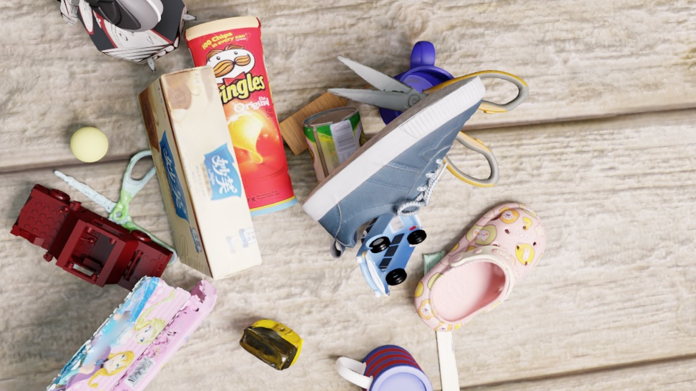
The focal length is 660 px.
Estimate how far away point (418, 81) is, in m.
0.729
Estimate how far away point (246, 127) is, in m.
0.698
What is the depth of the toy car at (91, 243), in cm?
72.5
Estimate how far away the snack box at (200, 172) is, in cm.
70.0
